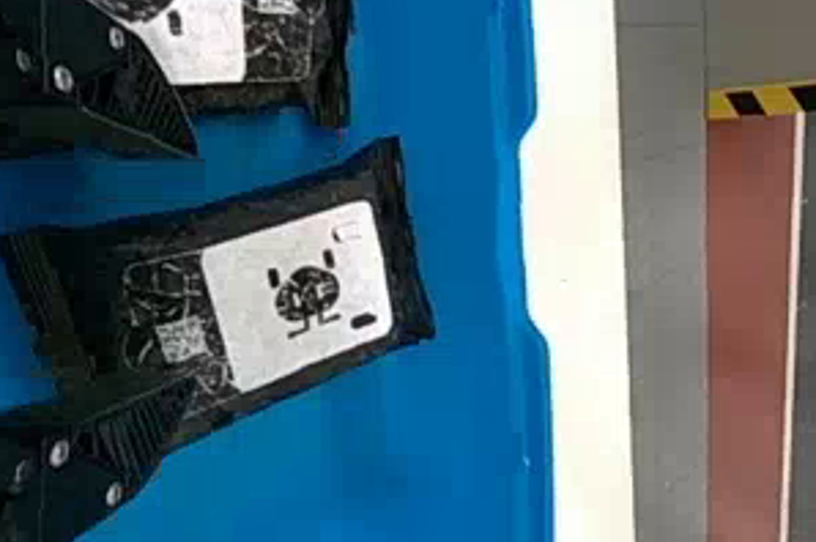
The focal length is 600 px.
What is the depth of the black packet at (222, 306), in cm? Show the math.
True size ≈ 13.7 cm
Edges: (42, 353), (413, 258)
Apparent size = √((413 - 42)² + (353 - 258)²) = 383 px
Distance from the camera = focal length · true size / apparent size = 600 · 13.7 / 383 = 21.5 cm
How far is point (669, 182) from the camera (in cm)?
194.0
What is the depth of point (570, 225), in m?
0.36
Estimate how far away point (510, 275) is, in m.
0.23
